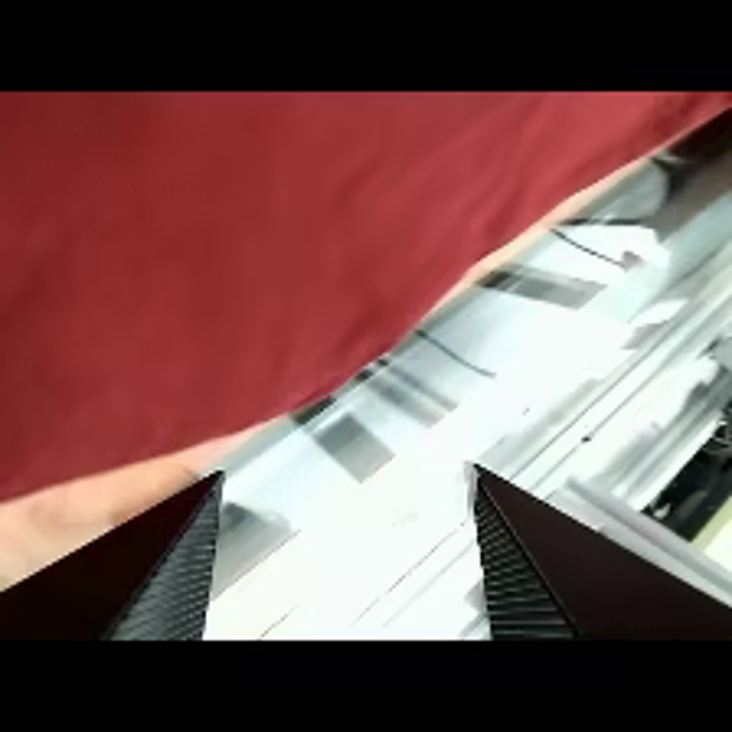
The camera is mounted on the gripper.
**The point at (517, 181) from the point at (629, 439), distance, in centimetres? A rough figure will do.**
Measured point to point, the point at (517, 181) and the point at (629, 439) are 27 cm apart.

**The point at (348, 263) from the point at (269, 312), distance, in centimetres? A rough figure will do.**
Measured point to point, the point at (348, 263) and the point at (269, 312) are 3 cm apart.

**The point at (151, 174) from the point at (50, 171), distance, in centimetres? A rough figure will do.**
Measured point to point, the point at (151, 174) and the point at (50, 171) are 2 cm apart.

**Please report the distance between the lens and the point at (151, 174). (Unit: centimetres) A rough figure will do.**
The point at (151, 174) is at a depth of 17 cm.

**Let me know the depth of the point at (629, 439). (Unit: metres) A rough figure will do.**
The point at (629, 439) is at a depth of 0.50 m.

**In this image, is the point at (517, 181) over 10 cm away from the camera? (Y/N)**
Y.

